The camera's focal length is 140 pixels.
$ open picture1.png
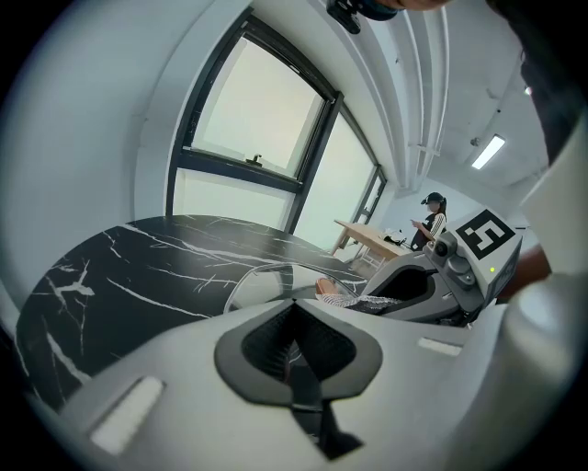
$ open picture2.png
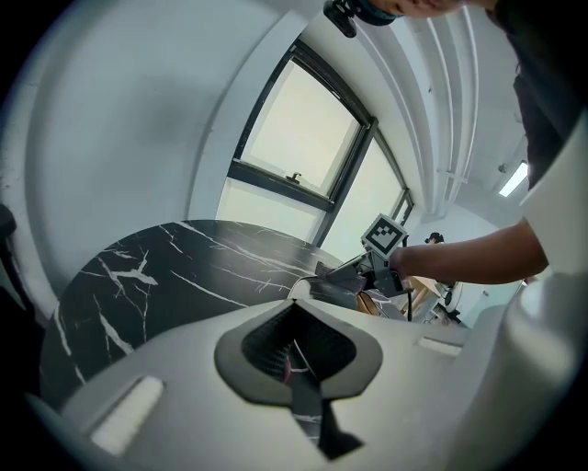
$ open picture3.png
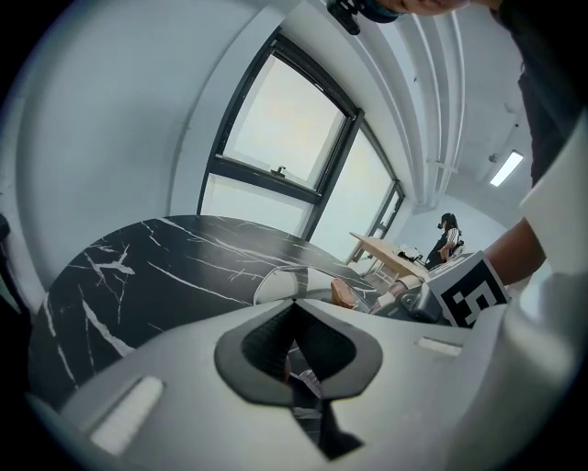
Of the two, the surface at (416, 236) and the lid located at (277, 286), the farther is the surface at (416, 236).
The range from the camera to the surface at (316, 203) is 119.7 centimetres.
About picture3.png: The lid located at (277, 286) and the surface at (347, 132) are 128.1 centimetres apart.
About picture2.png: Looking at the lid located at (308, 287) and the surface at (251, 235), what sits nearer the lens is the lid located at (308, 287).
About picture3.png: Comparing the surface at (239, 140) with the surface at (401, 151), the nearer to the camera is the surface at (239, 140).
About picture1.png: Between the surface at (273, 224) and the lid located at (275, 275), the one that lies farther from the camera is the surface at (273, 224).
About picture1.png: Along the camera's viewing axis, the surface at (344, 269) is 46.1 centimetres out.
